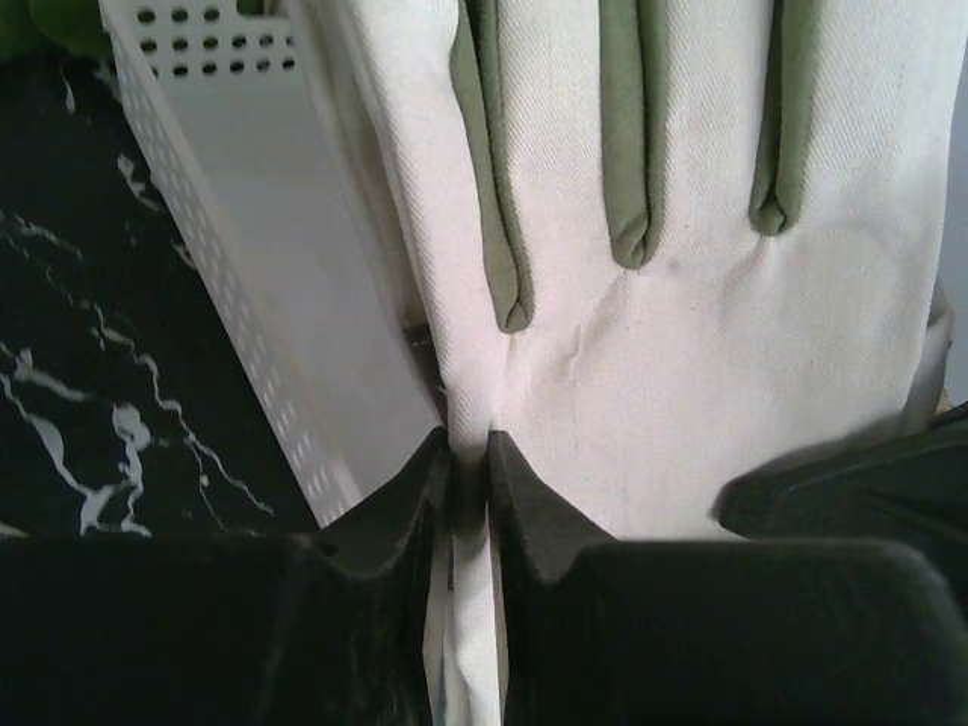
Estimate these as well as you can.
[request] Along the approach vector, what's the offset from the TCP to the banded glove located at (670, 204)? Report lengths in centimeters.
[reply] 3.9cm
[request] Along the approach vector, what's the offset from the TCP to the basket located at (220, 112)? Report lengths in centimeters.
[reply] 21.4cm
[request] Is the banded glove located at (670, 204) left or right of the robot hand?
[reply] Right
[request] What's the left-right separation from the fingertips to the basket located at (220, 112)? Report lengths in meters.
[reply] Left by 0.132m
